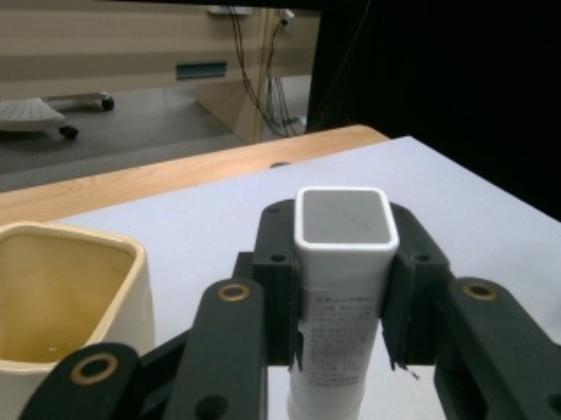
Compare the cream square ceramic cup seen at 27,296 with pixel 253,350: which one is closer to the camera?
Pixel 253,350.
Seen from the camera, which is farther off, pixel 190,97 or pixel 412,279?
Pixel 190,97.
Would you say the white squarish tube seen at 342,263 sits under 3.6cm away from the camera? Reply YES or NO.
NO.
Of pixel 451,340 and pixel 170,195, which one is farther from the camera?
Pixel 170,195.
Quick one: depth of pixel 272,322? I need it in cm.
8.0cm.
